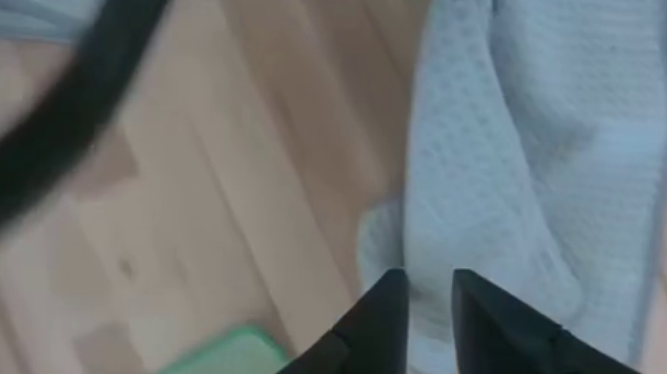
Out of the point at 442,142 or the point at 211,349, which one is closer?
the point at 442,142

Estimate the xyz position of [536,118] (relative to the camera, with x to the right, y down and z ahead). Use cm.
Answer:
(10.1, -3.4, 23.3)

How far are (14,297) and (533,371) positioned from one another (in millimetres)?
352

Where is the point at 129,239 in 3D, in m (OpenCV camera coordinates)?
(-0.123, 0.032, 0.305)

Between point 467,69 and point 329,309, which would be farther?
point 329,309

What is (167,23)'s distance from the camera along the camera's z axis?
299 mm

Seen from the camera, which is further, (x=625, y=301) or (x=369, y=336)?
(x=625, y=301)

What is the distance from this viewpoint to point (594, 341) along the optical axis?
0.240 meters

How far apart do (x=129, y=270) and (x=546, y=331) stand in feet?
0.931

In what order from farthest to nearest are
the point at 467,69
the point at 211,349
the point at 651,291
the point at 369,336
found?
the point at 211,349, the point at 651,291, the point at 467,69, the point at 369,336

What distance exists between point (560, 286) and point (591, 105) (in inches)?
3.69

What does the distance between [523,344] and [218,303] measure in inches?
9.80

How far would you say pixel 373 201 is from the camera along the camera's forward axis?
270 millimetres

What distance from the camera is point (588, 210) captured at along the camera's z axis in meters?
0.239

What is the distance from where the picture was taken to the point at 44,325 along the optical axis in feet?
1.046

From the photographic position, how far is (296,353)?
281 mm

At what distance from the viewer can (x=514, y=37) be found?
221mm

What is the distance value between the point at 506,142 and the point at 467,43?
0.142 ft

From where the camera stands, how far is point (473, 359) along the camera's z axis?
84 millimetres

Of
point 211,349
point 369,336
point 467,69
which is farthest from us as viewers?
point 211,349

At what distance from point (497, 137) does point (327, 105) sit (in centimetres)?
11.2

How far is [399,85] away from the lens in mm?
267

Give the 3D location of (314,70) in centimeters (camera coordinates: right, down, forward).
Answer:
(-1.0, -6.5, 27.8)
